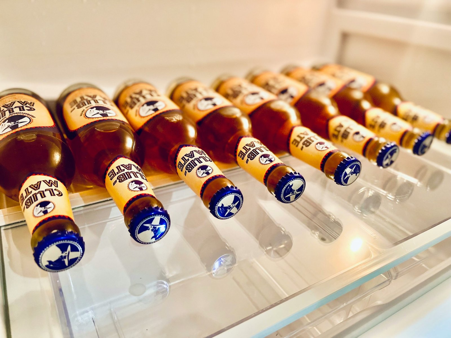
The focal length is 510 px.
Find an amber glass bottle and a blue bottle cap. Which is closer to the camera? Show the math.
Amber glass bottle: at (112, 157), depth ≈ 40.6 cm
Blue bottle cap: at (59, 251), depth ≈ 32.9 cm
Compare the depths: 32.9 < 40.6
Closer: blue bottle cap
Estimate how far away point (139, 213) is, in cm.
34.5
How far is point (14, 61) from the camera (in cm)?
51.0
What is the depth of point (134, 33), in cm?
55.8
